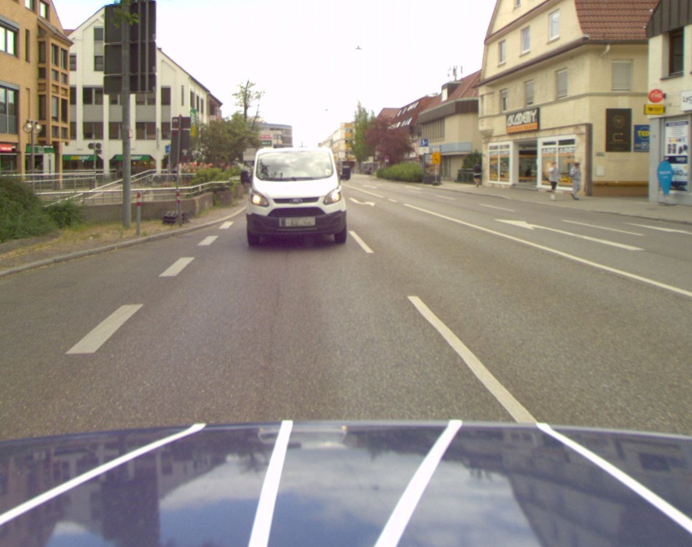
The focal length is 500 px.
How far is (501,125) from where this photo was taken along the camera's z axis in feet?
107

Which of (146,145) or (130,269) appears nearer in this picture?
(130,269)

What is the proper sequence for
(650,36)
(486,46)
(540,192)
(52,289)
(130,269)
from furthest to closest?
(486,46) > (540,192) > (650,36) > (130,269) > (52,289)

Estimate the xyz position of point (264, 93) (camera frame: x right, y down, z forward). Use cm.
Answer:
(-1137, -2463, 6460)

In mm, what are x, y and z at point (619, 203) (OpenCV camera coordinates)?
(10930, -3042, 21504)

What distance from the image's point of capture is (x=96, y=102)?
1701 inches

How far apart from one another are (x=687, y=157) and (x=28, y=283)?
810 inches

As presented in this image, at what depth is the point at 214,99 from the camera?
59169mm

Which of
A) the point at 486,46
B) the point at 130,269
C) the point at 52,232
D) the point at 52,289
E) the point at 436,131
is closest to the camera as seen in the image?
the point at 52,289

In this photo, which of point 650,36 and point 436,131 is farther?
point 436,131

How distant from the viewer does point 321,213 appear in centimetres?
924

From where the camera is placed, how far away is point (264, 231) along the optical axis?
29.4 ft

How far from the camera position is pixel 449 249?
985 cm

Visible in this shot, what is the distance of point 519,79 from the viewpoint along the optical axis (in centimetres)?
2951

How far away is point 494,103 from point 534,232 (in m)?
23.8

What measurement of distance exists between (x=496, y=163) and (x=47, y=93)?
29.0m

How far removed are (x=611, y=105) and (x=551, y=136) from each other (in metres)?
3.78

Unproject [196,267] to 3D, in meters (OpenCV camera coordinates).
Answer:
(-2.58, -0.12, 8.36)

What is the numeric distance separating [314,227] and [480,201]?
620 inches

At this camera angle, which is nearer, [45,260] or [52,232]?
[45,260]

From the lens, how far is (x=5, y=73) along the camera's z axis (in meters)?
23.2

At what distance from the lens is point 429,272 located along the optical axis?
26.2 feet

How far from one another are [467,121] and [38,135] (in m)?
38.1
